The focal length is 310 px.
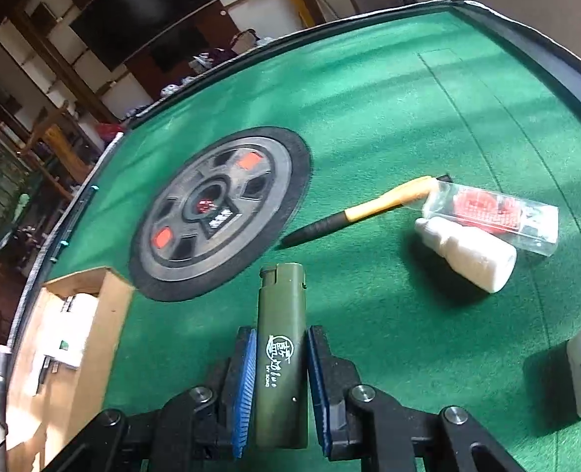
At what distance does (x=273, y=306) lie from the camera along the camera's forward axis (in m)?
0.120

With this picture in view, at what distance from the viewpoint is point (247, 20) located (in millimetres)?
1944

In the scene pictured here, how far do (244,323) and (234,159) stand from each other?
0.203 metres

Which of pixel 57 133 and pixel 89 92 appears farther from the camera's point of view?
pixel 89 92

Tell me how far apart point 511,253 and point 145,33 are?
8.994ft

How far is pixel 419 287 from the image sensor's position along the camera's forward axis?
0.164m

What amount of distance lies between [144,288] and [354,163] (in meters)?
0.228

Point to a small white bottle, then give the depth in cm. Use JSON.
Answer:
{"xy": [466, 258], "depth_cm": 14.2}

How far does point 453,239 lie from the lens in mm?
151

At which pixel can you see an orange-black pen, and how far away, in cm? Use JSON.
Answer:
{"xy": [362, 214], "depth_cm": 20.6}

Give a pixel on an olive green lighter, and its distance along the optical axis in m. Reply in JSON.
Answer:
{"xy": [282, 357], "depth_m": 0.104}

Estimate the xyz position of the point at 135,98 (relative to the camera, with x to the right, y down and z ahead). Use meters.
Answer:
(-1.486, -1.370, 2.482)

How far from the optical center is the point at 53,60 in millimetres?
1902

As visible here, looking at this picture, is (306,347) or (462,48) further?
(462,48)

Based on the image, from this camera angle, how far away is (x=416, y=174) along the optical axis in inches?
8.42

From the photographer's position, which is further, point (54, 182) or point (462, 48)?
point (54, 182)

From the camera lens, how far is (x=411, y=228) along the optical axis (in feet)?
0.619

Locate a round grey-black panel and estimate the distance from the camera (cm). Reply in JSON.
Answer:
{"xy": [219, 214], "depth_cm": 28.6}

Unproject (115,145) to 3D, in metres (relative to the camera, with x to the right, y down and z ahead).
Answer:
(-0.442, -0.237, 0.661)

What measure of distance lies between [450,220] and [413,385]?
3.83 inches

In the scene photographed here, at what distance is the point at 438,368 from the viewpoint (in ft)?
0.434
